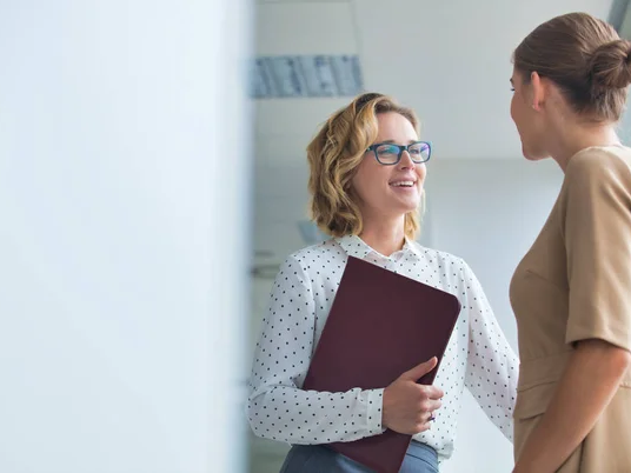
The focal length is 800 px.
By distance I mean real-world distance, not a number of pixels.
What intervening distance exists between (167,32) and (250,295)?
1884mm

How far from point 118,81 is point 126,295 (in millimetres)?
451

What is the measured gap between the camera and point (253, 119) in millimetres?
4054

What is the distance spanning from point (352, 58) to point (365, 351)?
2.63m

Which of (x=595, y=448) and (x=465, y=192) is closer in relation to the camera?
(x=595, y=448)

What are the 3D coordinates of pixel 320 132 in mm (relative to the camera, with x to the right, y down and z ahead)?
(11, -226, 1735)

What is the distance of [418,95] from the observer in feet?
13.1

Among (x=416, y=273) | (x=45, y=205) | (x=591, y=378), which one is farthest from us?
(x=416, y=273)

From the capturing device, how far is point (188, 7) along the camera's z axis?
7.65 feet

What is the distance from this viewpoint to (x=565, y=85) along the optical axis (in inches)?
45.9

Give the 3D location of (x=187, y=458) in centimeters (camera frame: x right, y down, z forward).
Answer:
(-35, 62, 222)

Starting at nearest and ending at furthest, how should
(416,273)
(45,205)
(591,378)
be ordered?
1. (591,378)
2. (45,205)
3. (416,273)

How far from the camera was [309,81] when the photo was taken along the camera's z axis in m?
4.06

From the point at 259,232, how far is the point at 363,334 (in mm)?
2699

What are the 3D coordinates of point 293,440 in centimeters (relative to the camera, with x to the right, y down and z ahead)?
(-4, 36, 142)

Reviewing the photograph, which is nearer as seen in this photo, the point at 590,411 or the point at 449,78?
the point at 590,411

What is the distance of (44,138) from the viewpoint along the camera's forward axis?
129 cm

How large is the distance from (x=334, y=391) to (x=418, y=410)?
0.57ft

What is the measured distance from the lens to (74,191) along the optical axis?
4.67ft

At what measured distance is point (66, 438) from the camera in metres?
1.37

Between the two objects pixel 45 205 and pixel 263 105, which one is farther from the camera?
pixel 263 105

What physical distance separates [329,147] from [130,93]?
452mm

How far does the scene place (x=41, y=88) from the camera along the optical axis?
4.21 feet
